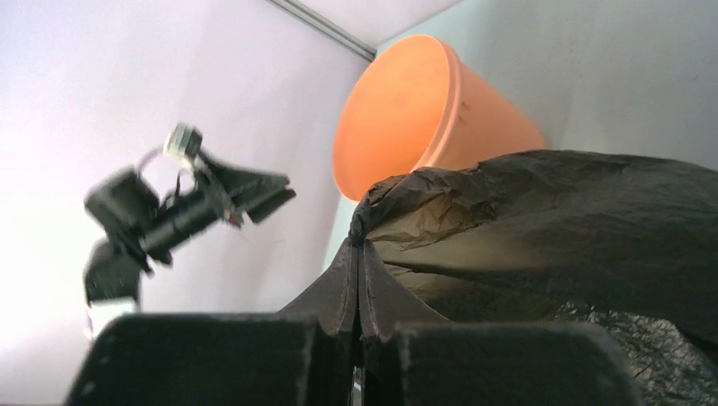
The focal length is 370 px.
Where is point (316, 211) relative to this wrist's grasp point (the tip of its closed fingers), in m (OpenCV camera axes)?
(-0.127, 0.008, 0.881)

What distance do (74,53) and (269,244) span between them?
22.62 inches

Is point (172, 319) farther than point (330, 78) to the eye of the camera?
No

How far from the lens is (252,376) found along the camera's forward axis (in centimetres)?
3.0

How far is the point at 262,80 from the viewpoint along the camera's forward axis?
934 mm

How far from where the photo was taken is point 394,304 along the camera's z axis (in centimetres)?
8.0

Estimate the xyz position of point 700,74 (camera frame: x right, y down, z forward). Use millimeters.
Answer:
(388, -147, 414)

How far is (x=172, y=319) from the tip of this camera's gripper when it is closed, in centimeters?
11.8

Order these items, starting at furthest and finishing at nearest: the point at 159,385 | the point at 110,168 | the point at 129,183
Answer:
the point at 110,168 → the point at 129,183 → the point at 159,385

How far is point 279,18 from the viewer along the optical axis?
95.5 cm

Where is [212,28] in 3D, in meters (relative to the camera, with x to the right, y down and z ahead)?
(-0.357, -0.416, 0.861)

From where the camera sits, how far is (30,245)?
27.05 inches

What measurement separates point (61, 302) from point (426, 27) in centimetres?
99.2

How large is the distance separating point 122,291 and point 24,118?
473 mm

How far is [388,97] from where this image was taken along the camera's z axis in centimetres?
58.0

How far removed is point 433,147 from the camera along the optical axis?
39.4 cm

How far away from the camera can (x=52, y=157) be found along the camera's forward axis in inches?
27.60

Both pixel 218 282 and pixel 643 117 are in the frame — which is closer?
pixel 643 117

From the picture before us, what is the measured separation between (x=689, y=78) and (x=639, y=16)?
0.12 m

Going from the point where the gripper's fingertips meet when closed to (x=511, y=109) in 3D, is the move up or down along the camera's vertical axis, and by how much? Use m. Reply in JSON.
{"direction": "up", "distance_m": 0.142}

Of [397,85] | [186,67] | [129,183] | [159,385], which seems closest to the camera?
[159,385]

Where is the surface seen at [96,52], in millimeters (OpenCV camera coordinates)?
(-541, -309, 736)

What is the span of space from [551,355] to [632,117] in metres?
0.55

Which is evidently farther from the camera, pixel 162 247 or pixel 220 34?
pixel 220 34

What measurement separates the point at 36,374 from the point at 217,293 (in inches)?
13.80

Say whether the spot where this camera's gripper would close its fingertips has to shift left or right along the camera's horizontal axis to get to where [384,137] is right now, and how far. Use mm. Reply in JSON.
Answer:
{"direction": "right", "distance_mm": 38}

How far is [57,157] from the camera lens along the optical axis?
706mm
